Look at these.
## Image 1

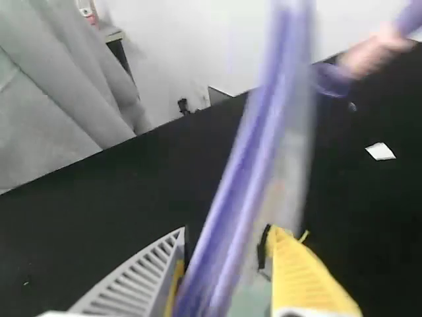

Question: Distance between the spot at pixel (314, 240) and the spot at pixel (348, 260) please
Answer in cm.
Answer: 3.2

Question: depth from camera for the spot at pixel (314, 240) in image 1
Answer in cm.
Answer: 27.7

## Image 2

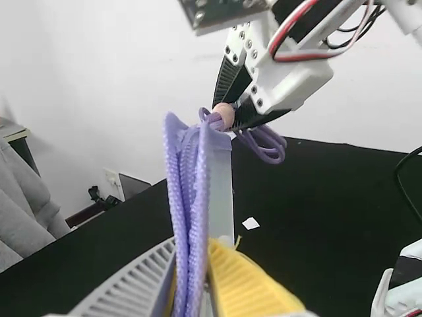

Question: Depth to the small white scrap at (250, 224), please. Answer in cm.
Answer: 52.0

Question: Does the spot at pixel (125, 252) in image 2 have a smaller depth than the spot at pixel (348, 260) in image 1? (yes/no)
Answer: no

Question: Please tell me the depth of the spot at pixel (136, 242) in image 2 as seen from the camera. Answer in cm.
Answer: 52.3

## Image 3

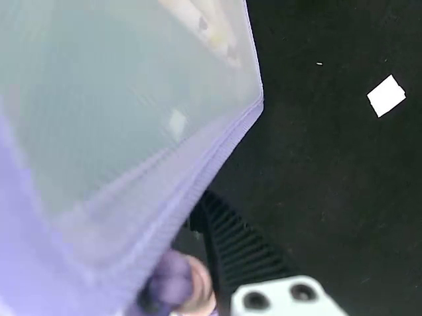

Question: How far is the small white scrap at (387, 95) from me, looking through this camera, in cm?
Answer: 23.2

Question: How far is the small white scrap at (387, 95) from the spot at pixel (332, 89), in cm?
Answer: 4.3

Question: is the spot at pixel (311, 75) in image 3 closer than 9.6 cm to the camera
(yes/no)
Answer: no

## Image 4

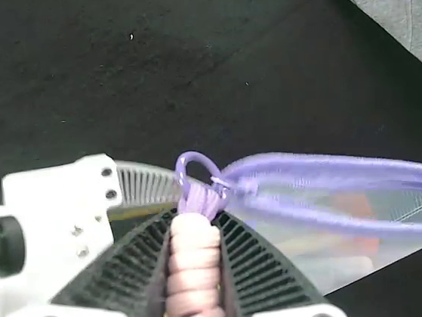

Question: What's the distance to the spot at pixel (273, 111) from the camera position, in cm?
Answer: 38.6

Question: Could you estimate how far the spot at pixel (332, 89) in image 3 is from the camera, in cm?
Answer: 23.1

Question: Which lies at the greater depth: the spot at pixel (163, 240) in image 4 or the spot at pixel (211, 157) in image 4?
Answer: spot at pixel (211, 157) in image 4

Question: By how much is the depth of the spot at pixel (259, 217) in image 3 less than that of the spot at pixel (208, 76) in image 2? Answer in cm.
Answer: 77.5

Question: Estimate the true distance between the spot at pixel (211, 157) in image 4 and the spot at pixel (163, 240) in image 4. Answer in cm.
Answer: 26.0

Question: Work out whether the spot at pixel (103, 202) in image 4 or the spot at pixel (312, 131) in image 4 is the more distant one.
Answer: spot at pixel (312, 131) in image 4

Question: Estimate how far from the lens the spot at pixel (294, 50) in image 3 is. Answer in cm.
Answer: 22.2

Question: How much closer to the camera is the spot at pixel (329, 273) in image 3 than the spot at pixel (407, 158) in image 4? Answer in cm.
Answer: 10.0

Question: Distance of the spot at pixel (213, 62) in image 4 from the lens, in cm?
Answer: 40.2

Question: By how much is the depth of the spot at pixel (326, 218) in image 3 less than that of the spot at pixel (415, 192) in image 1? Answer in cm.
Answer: 3.9

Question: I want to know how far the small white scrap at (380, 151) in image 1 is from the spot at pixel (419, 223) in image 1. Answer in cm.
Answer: 10.8

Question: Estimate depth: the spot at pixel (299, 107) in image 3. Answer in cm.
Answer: 23.4

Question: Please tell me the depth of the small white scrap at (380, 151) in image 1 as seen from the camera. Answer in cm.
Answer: 35.4

